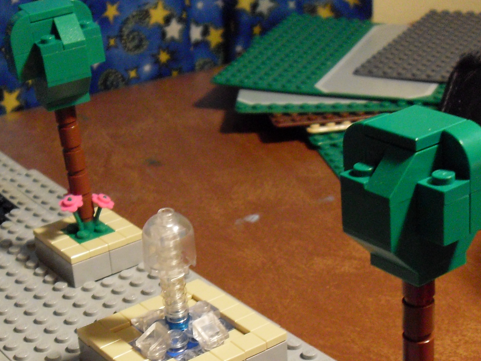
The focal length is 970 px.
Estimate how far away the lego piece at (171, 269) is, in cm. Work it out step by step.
Edges: (166, 207), (175, 325)
Physical span ≈ 3.6 cm
Span in the image = √((175 − 166)² + (325 − 207)²) = 118 px
Depth = focal length × physical span ÷ span in the image = 970 × 3.6 ÷ 118 = 29.6 cm
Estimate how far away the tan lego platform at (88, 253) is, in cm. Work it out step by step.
Edges: (42, 260), (138, 228)
Physical span ≈ 4.1 cm
Span in the image = √((138 − 42)² + (260 − 228)²) = 101 px
Depth = focal length × physical span ÷ span in the image = 970 × 4.1 ÷ 101 = 39.4 cm
